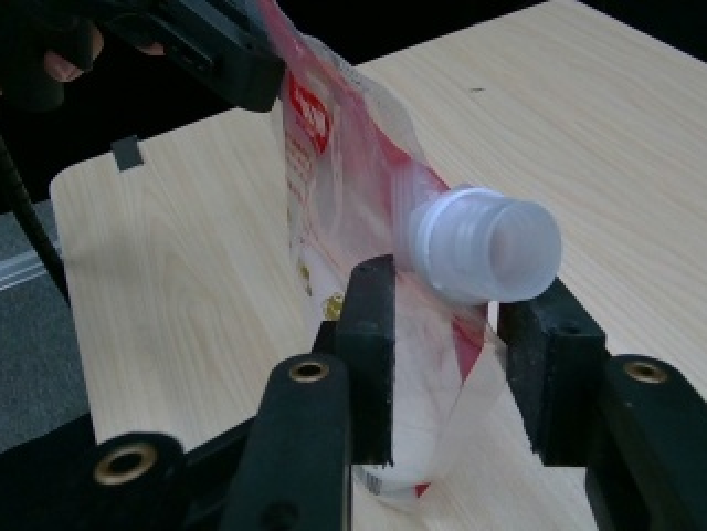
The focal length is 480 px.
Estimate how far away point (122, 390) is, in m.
0.283
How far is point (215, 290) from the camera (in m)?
0.326
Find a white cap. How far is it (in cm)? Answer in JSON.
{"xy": [487, 240], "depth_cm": 7.7}
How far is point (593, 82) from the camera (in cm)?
46.0
